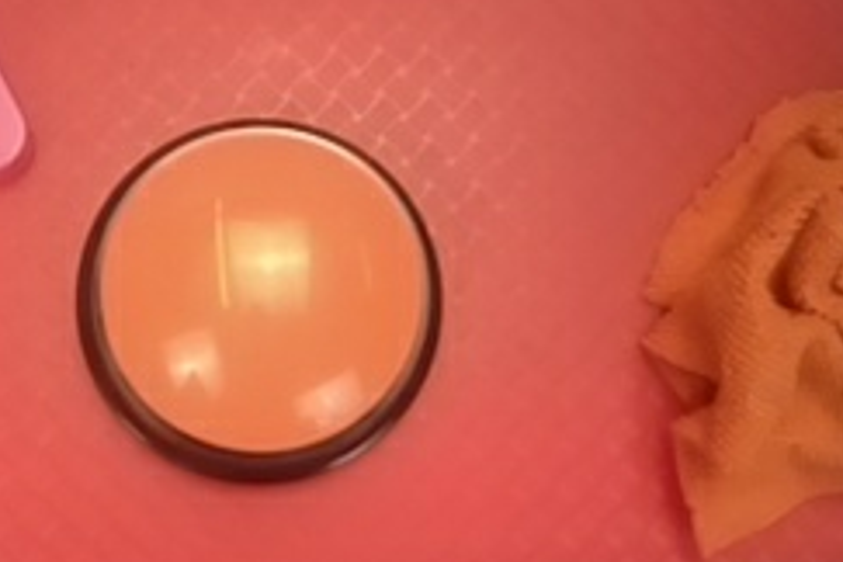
Query: How far should the jaws open to grab the orange button at pixel column 258, row 300?
Result: 7.5 cm.
